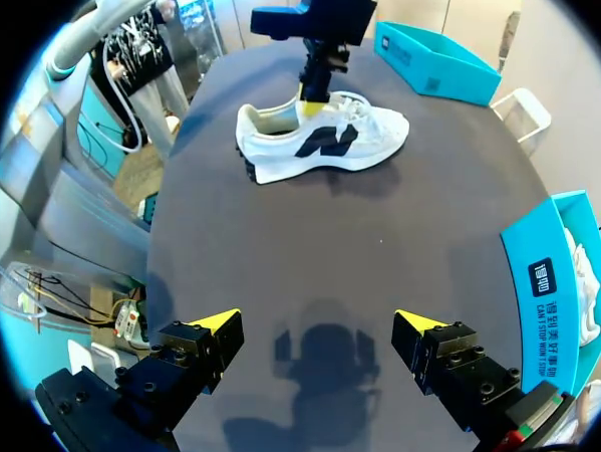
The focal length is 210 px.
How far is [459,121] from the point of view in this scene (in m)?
0.37

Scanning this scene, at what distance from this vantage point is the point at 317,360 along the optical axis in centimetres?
22.8

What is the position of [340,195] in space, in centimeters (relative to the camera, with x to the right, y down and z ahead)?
(6.1, -4.7, 31.6)

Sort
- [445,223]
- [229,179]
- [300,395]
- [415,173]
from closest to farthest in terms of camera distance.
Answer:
[300,395] < [445,223] < [415,173] < [229,179]

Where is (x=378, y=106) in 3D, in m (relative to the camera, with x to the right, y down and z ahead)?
(0.170, -0.272, 0.400)

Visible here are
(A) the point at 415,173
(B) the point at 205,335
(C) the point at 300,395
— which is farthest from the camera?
(A) the point at 415,173

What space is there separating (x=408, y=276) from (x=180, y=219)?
38.4 centimetres

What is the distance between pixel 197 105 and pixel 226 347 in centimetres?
64.8

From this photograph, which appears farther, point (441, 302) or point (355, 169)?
point (355, 169)

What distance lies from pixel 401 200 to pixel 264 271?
0.763ft

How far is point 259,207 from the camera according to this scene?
32.5 cm

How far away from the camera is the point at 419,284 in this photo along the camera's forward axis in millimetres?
248

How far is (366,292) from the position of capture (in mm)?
255

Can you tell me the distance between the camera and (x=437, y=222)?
0.28 meters

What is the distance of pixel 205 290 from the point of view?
28.2cm

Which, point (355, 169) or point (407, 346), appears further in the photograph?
point (355, 169)

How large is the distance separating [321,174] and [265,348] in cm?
27.3

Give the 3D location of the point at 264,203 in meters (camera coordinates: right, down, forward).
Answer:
(-0.057, -0.036, 0.327)

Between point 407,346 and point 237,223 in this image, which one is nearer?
point 407,346

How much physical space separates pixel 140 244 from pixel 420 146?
0.83 m

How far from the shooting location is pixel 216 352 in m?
0.08

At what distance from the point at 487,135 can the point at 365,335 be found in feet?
1.86

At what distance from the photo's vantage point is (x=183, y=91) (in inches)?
46.98
